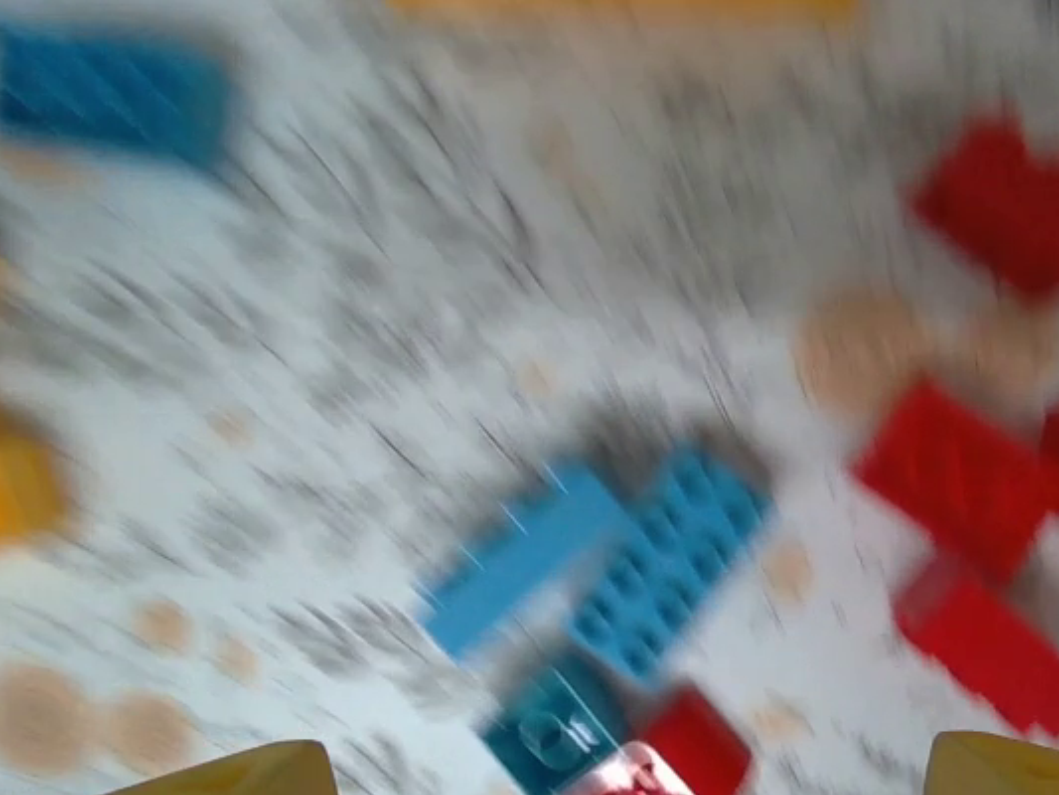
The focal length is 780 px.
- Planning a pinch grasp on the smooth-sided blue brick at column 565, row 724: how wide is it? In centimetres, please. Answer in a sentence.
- That'd be about 3.6 cm.
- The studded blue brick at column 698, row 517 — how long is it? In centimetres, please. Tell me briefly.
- 6.3 cm.
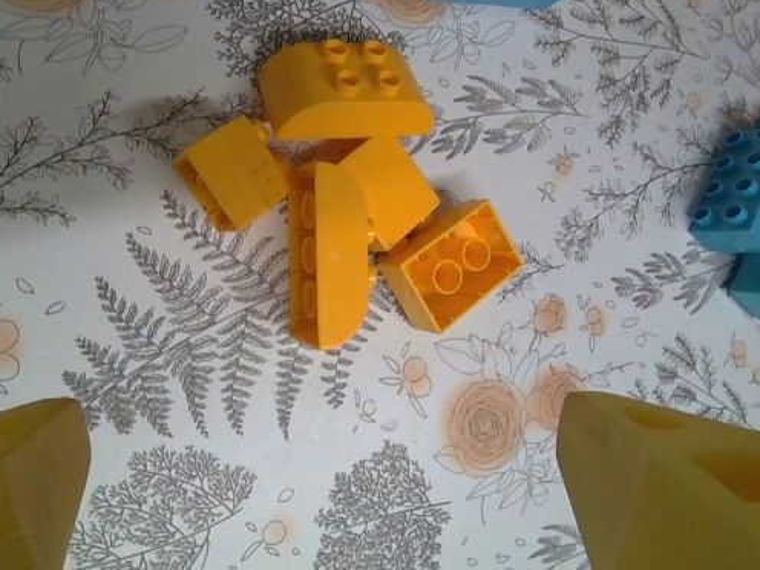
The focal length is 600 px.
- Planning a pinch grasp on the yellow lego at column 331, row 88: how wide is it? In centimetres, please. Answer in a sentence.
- That'd be about 3.4 cm.
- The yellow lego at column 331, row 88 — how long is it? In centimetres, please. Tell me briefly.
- 5.8 cm.
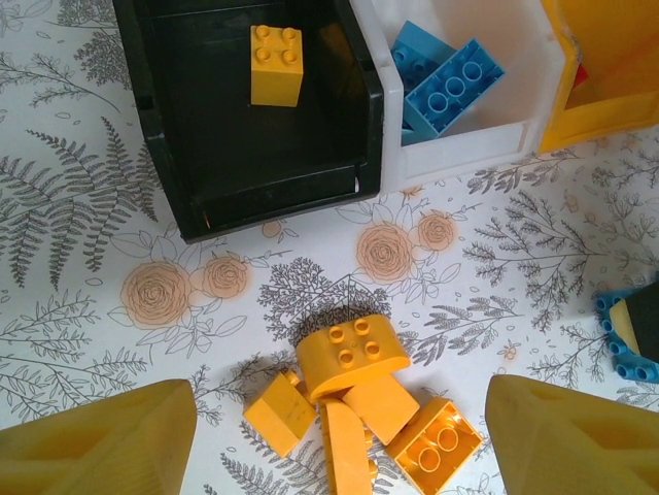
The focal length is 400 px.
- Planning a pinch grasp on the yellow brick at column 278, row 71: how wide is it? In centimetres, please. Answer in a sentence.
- That'd be about 3.1 cm.
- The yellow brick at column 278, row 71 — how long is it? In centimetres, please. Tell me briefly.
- 4.7 cm.
